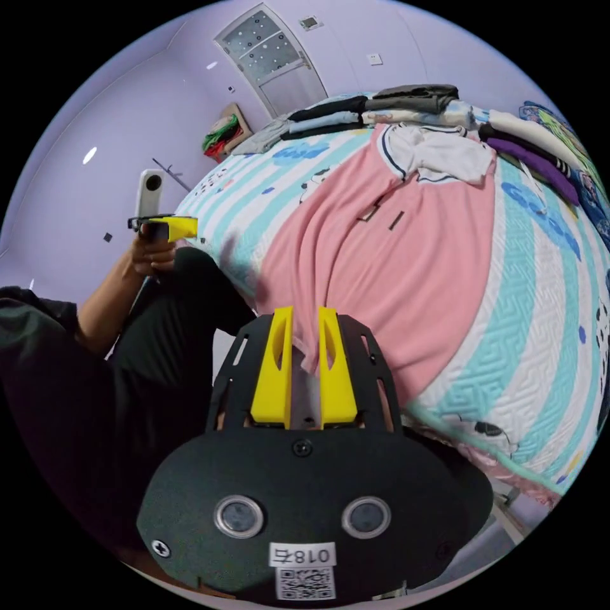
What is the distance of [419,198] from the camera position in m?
0.175

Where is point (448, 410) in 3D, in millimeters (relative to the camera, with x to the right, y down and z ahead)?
(133, 92, 123)

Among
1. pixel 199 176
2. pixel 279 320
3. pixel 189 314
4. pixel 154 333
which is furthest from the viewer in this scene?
pixel 199 176

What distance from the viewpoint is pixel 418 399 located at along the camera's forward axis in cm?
14.2

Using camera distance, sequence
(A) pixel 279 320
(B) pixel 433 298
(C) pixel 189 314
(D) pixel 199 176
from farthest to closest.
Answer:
(D) pixel 199 176 > (C) pixel 189 314 > (B) pixel 433 298 > (A) pixel 279 320

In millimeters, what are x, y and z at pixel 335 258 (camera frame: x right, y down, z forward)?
(31, -59, 190)

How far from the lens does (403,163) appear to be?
0.665ft

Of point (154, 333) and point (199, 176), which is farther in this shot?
point (199, 176)

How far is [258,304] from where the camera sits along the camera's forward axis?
0.904 ft

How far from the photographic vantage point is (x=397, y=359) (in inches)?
5.72

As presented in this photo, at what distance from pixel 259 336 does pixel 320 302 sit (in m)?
0.110

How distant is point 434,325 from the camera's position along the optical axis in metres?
0.131

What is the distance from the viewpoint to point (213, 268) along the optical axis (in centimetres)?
33.0

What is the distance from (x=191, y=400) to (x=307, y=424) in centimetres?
44.2

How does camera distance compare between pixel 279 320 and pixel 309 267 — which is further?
pixel 309 267

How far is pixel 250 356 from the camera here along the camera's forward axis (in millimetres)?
82

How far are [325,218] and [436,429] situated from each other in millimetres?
277

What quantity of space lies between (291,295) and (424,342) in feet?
0.508

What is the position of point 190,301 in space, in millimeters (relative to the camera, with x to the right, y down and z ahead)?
(-204, -20, 277)

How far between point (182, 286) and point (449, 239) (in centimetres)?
39.1

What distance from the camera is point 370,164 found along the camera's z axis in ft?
0.754

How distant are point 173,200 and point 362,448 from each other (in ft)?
7.288

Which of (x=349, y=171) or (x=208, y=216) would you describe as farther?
(x=208, y=216)
